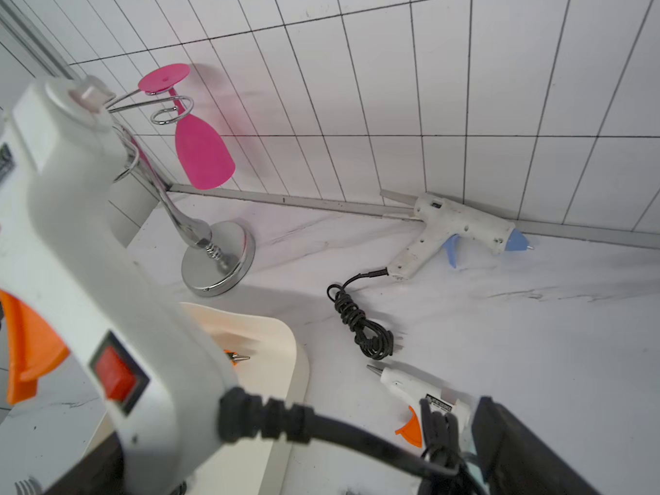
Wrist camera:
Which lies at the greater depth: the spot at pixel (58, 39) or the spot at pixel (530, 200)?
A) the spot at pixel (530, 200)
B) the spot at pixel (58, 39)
B)
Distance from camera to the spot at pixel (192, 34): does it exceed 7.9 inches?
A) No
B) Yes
B)
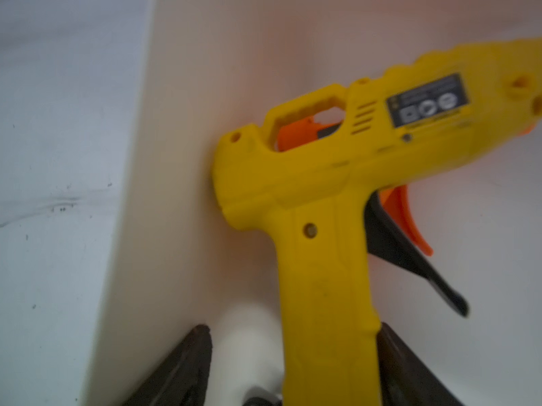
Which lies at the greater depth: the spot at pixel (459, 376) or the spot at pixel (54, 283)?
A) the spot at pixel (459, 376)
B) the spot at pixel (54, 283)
B)
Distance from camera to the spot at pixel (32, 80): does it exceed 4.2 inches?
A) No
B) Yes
B)
